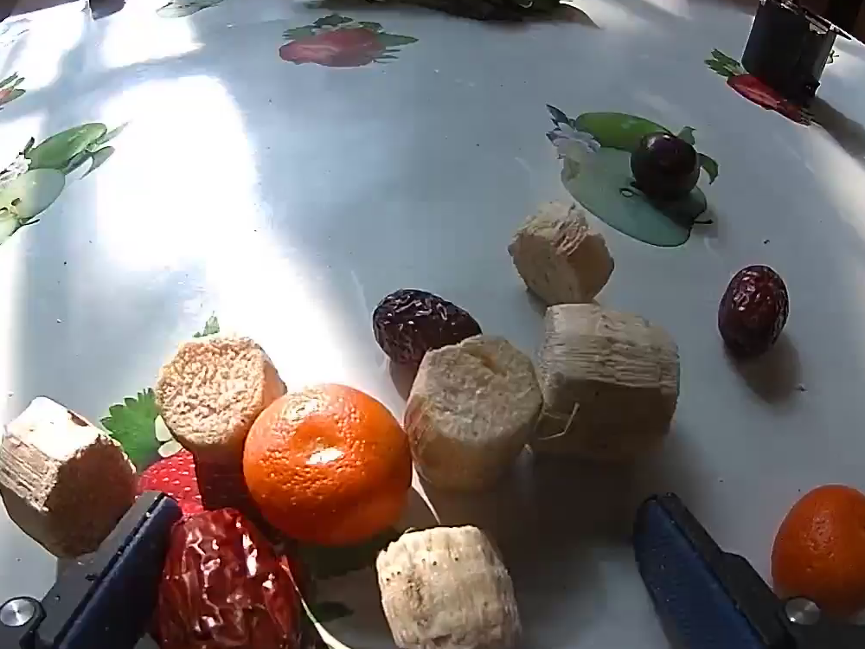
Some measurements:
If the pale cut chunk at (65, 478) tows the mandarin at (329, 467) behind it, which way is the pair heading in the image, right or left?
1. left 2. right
1.
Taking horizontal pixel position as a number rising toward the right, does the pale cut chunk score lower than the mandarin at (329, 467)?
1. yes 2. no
1.
